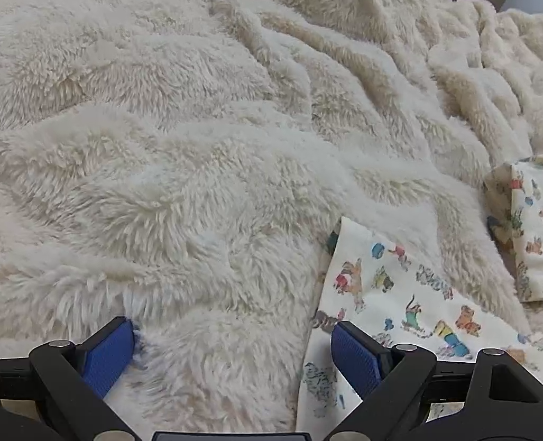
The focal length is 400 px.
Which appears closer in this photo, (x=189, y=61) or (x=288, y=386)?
(x=288, y=386)

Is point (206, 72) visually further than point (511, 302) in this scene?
Yes

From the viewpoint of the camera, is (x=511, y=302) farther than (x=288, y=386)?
Yes

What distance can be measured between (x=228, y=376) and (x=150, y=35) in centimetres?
23.5

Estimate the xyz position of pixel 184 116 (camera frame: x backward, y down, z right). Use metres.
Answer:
(-0.228, -0.063, -0.051)

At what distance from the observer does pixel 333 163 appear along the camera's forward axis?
23.8cm

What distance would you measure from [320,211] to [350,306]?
2.20 inches

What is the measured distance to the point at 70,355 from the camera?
94 mm

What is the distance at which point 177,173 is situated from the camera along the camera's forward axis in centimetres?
19.2

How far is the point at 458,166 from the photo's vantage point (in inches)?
12.02

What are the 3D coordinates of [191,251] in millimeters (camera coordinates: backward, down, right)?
(-168, 13, -34)

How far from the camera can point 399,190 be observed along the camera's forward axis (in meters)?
0.25

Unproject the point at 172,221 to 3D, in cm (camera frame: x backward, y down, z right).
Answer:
(-17.3, 0.1, -4.4)

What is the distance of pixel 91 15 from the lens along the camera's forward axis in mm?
247

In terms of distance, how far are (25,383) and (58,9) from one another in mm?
279

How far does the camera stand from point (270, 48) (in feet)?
1.00

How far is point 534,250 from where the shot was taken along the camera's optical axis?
0.23m

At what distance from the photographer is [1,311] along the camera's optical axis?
11.9 cm

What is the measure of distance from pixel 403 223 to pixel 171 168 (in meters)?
0.14

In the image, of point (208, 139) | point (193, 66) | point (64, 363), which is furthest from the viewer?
point (193, 66)

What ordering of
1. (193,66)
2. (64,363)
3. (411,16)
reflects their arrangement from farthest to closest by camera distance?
(411,16), (193,66), (64,363)

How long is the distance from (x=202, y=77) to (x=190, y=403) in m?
0.21

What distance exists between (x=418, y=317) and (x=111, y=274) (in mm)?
145
